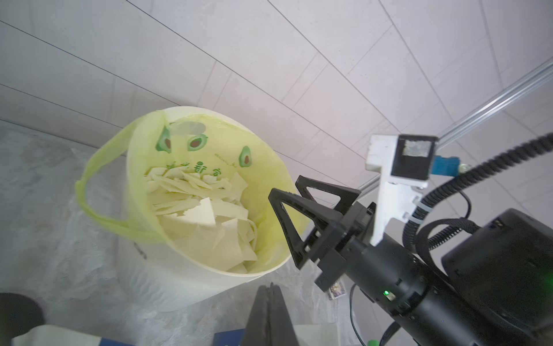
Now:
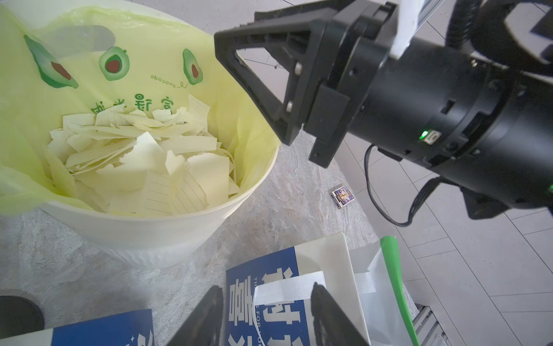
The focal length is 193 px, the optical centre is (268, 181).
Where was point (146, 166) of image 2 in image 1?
[197, 221]
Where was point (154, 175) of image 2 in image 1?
[200, 229]
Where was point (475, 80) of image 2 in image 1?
moved
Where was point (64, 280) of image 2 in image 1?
[75, 296]
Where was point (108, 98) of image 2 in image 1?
[180, 160]
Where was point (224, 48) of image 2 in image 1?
moved
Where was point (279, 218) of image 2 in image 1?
hidden
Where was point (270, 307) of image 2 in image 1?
out of view
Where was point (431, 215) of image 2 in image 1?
hidden
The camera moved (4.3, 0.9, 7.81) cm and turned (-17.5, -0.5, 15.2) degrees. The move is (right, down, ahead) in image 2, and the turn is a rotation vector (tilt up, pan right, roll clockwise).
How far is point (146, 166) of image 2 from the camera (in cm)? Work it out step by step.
Same point in image 1: (197, 221)
Lens distortion: small
With the camera's turn undone = (197, 221) rotated by (17.5, 0.5, -15.2) degrees = (206, 179)
Shift in x = 206 - 146 = 60 px
Pixels from centre = 206 - 268 = -62 px
Depth = (focal length * move right - pixels from centre * move ahead) / shift = (193 * 4.3 - (-62) * 7.81) / 60 = (829.9 - (-484.22)) / 60 = 1314.12 / 60 = 21.9 cm
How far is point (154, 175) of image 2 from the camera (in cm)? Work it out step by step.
Same point in image 1: (200, 229)
Lens distortion: small
With the camera's turn undone = (200, 229) rotated by (17.5, 0.5, -15.2) degrees = (211, 185)
Shift in x = 211 - 154 = 57 px
Pixels from centre = 211 - 268 = -57 px
Depth = (focal length * move right - pixels from centre * move ahead) / shift = (193 * 4.3 - (-57) * 7.81) / 57 = (829.9 - (-445.17)) / 57 = 1275.07 / 57 = 22.4 cm
